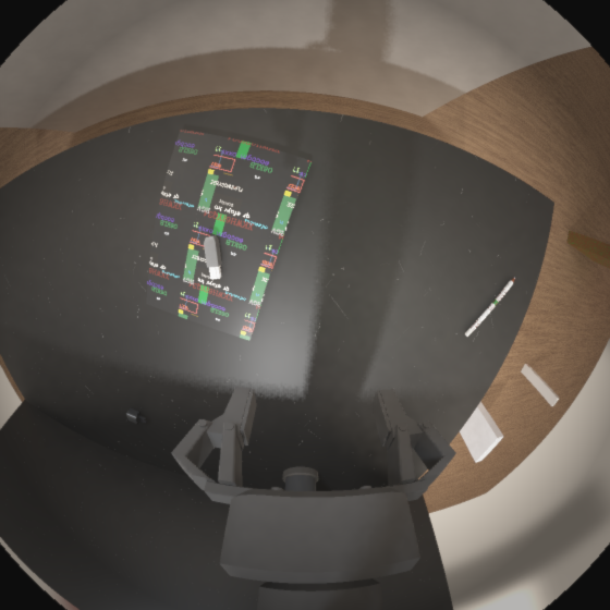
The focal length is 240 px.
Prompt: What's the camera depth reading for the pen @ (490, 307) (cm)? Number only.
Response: 31.1

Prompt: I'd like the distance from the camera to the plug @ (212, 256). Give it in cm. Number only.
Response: 25.9

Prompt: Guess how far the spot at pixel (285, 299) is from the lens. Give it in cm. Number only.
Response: 30.8

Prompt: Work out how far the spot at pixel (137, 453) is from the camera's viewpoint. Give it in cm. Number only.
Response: 51.4

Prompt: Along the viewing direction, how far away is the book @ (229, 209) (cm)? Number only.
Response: 25.0

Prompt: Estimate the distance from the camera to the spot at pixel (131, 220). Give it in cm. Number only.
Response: 25.5

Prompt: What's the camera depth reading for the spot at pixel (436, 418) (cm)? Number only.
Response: 43.0

